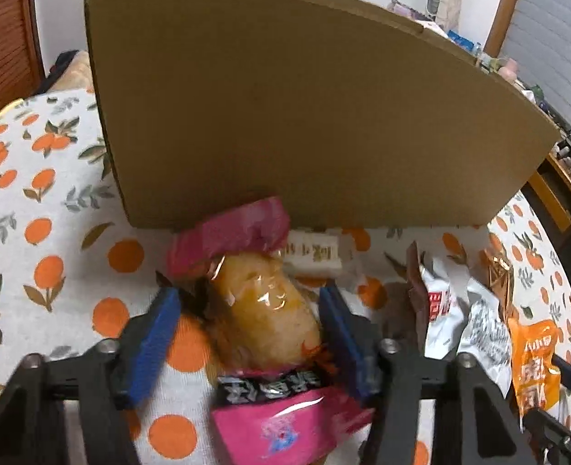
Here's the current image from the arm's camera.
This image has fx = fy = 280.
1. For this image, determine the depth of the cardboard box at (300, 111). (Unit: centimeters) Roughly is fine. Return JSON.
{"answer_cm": 10}
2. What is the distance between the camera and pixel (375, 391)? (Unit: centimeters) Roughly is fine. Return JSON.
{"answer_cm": 7}
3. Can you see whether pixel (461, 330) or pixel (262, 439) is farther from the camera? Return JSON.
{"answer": "pixel (461, 330)"}
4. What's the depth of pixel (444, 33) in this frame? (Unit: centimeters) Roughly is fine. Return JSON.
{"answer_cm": 131}
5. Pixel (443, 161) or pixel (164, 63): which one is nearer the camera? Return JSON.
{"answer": "pixel (164, 63)"}
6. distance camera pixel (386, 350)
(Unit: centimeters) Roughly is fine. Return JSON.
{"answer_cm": 8}
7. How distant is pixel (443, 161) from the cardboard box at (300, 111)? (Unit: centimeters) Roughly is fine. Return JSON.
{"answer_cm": 9}
